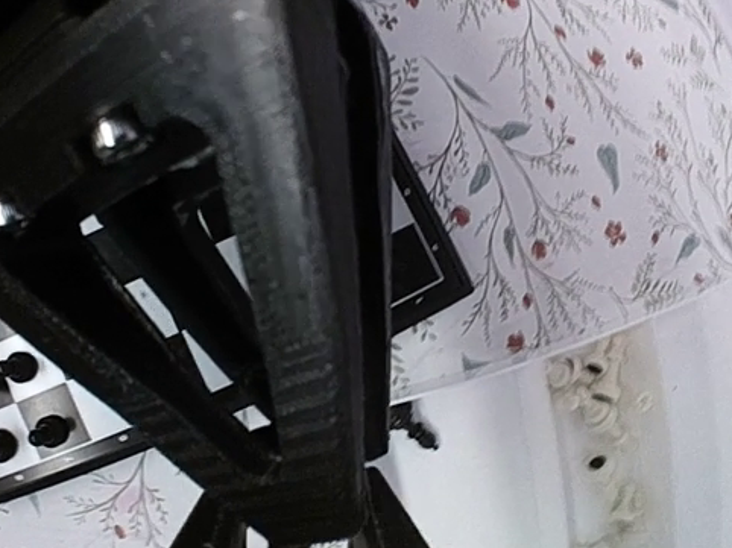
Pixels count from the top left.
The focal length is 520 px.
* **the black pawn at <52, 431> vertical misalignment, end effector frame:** down: 97 millimeters
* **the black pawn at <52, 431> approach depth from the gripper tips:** 94 millimeters
